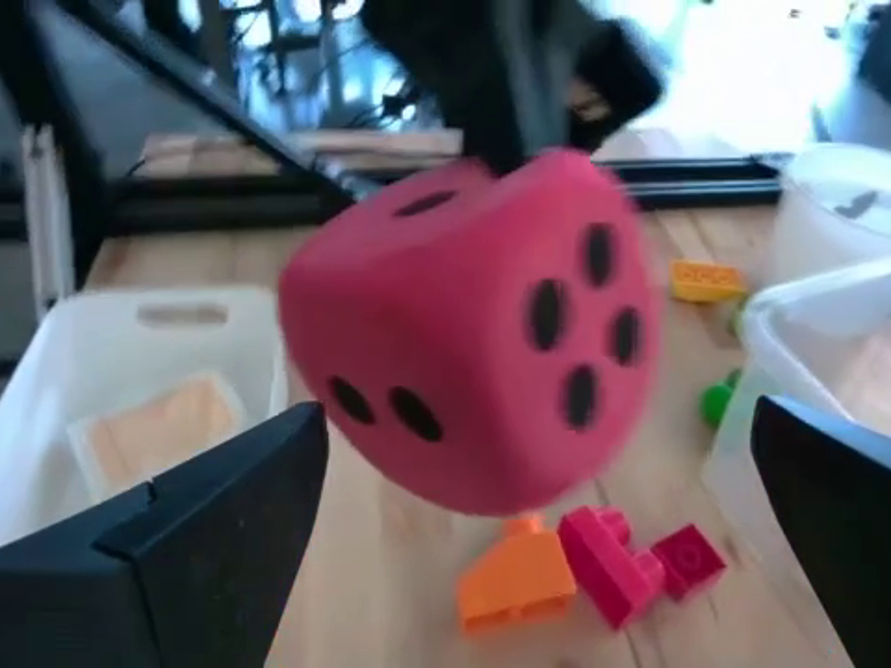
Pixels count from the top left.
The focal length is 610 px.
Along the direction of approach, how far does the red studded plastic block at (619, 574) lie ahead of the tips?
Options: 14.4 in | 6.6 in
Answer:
6.6 in
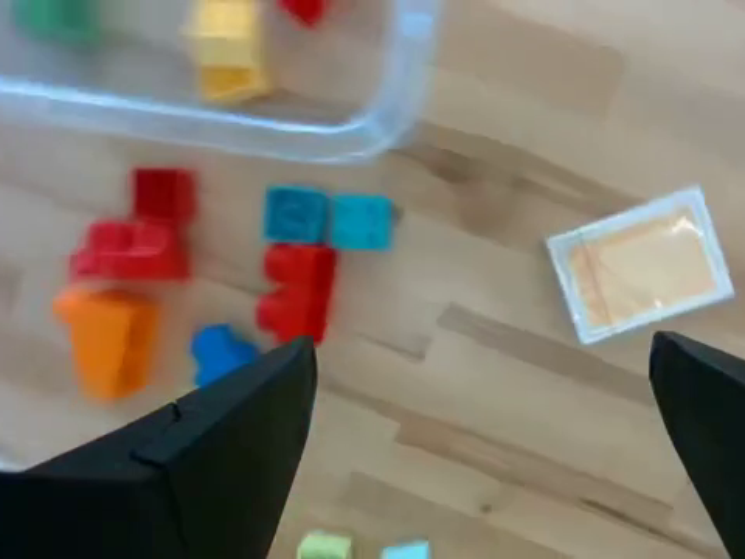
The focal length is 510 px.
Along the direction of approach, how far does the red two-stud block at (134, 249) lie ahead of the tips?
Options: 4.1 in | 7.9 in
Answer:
7.9 in
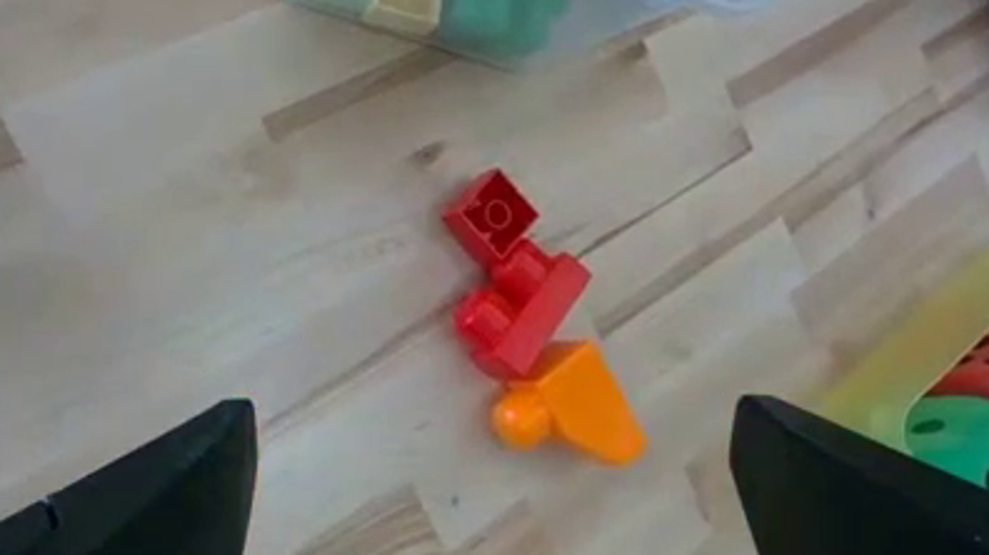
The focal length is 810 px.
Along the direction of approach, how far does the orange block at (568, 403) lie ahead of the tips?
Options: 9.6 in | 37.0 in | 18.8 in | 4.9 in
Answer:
9.6 in
